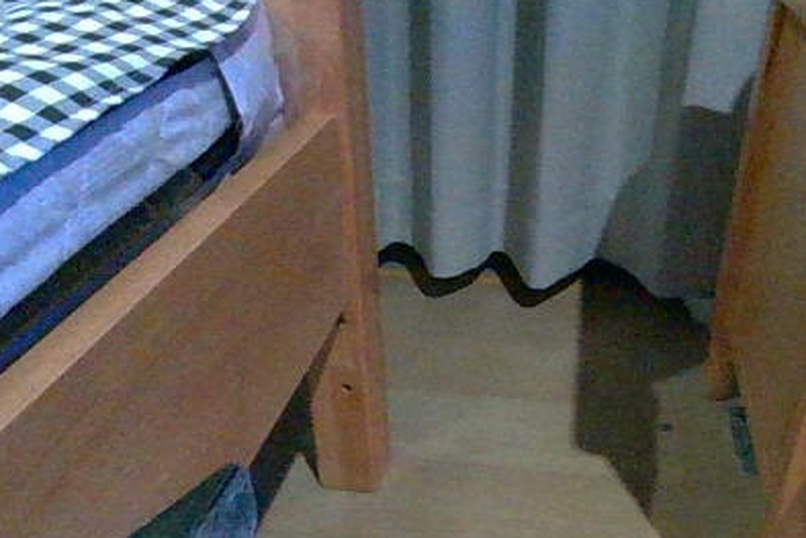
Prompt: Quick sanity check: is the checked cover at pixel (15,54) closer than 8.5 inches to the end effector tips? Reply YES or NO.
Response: NO

